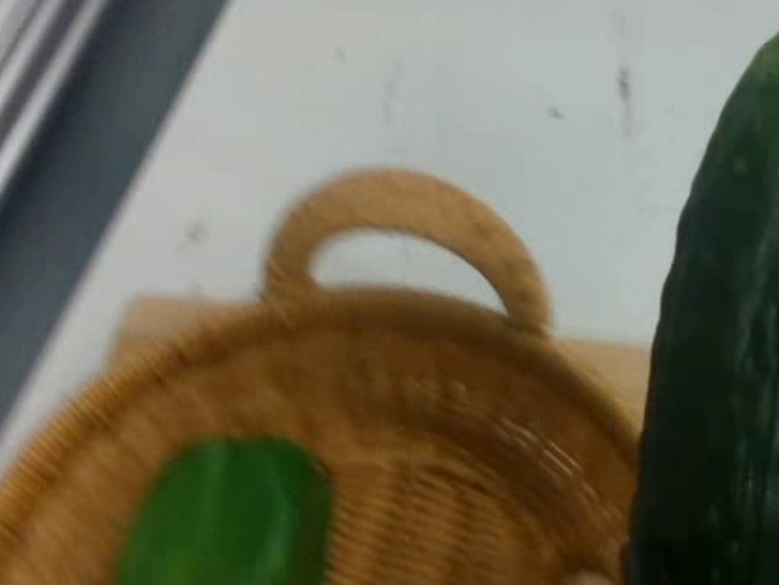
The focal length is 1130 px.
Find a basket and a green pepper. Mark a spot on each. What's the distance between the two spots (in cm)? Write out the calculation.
Basket: at (477, 458), depth ≈ 45.9 cm
Green pepper: at (225, 556), depth ≈ 38.5 cm
Gap across the image ≈ 8.5 cm
Depth gap = 45.9 - 38.5 = 7.4 cm
Total distance = √(gap across the image² + depth gap²) = √(8.5² + 7.4²) = 11.3 cm
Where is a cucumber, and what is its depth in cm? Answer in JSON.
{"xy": [772, 331], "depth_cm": 15.3}
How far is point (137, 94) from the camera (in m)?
0.626
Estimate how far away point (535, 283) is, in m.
0.386
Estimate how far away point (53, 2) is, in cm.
60.9
